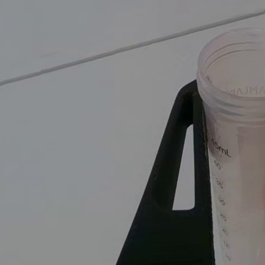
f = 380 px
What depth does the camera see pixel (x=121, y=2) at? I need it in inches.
Depth: 17.1 in.

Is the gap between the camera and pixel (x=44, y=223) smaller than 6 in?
nope

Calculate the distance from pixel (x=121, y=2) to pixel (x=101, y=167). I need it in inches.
About 7.6 in, straight-line.

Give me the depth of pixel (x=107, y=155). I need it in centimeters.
It's roughly 37.2 cm from the lens.

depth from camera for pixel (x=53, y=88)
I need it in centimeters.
I'd estimate 41.9 cm.

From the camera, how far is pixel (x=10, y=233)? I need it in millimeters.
Approximately 374 mm.

